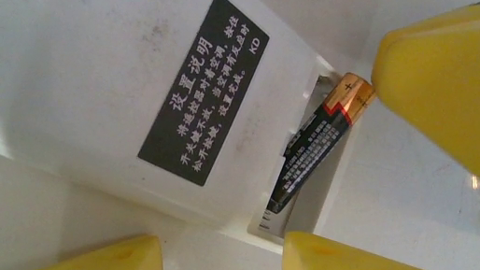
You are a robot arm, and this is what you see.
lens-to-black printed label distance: 7.5 cm
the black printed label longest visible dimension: 3.7 cm
